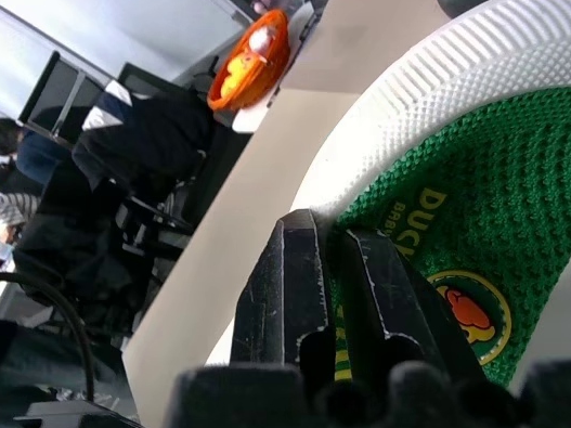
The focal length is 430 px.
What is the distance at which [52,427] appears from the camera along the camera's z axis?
0.614ft

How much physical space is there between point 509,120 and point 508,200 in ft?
0.07

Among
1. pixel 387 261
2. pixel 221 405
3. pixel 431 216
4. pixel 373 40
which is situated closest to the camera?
pixel 221 405

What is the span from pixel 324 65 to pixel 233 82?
52.3 centimetres

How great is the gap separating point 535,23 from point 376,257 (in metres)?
0.06

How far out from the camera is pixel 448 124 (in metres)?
0.09

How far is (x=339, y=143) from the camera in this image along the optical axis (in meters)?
0.09

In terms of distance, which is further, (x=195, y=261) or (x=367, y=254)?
(x=195, y=261)

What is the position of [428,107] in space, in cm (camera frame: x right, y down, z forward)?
(2.8, -2.0, 8.2)

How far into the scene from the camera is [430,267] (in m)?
0.11

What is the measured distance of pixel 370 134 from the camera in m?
0.09

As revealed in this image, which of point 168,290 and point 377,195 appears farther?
point 168,290

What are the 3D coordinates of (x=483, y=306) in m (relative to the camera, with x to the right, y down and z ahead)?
(0.053, 0.024, 0.112)

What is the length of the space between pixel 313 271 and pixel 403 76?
0.139ft

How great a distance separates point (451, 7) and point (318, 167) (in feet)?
0.94

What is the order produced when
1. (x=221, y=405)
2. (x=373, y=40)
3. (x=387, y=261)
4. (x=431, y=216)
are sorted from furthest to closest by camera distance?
(x=373, y=40) → (x=431, y=216) → (x=387, y=261) → (x=221, y=405)

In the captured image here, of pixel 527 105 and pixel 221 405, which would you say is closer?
pixel 221 405

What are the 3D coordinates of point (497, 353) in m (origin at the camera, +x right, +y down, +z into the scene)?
(0.057, 0.038, 0.113)

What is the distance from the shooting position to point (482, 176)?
3.96 inches

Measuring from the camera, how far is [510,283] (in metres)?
0.11

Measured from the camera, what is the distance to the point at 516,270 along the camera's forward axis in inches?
4.26

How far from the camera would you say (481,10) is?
84mm
